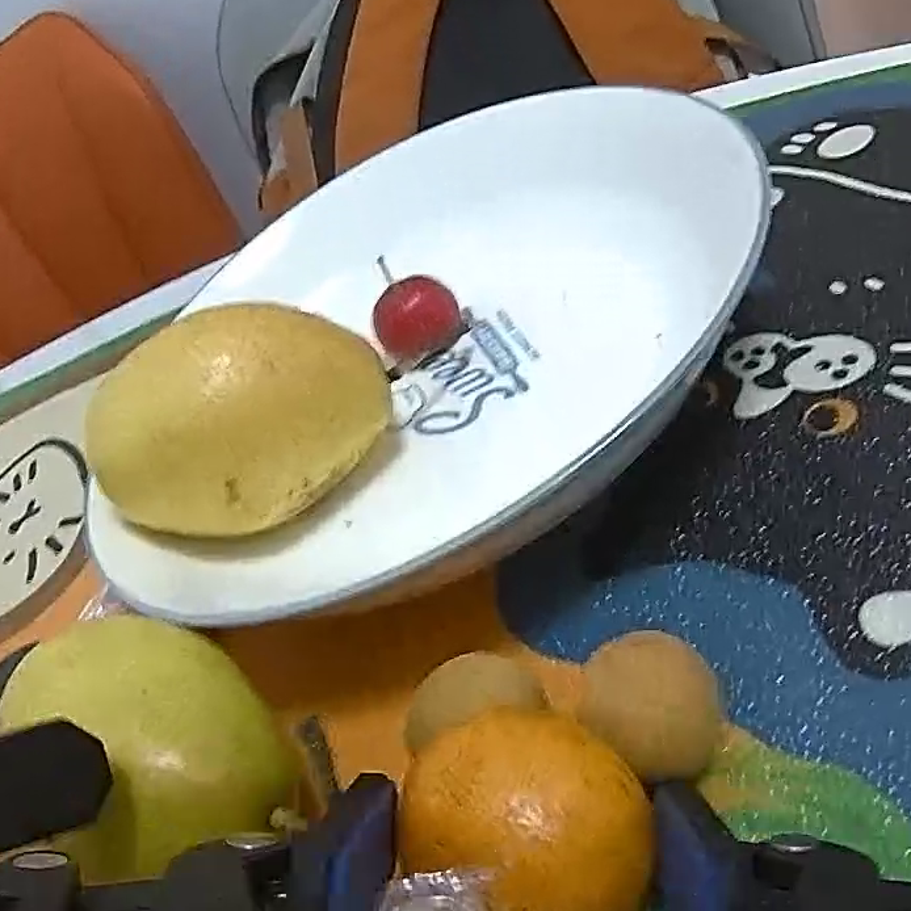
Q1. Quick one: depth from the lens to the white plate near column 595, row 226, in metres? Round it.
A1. 0.28 m

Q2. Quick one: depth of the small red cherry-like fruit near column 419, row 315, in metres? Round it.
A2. 0.28 m

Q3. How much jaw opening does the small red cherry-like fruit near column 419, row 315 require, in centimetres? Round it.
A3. 3 cm

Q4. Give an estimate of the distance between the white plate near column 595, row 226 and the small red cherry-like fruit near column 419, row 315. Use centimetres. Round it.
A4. 6 cm

